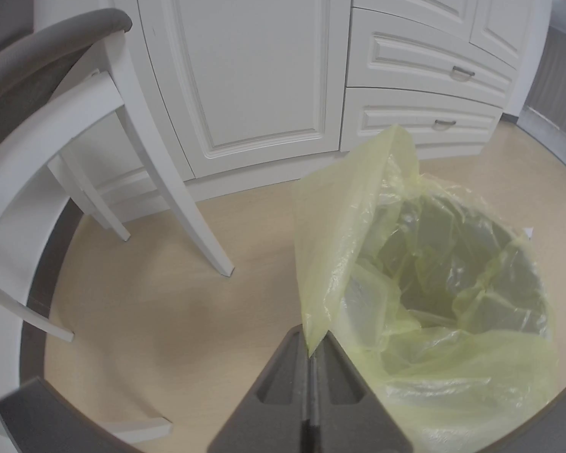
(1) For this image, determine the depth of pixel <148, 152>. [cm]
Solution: ~18.8 cm
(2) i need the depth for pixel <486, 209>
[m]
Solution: ~0.137 m
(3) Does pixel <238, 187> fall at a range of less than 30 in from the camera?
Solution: yes
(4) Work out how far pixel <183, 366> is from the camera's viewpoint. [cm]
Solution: ~29.8 cm
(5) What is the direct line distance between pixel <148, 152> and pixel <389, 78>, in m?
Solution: ~0.525 m
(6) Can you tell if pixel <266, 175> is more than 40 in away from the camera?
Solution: no
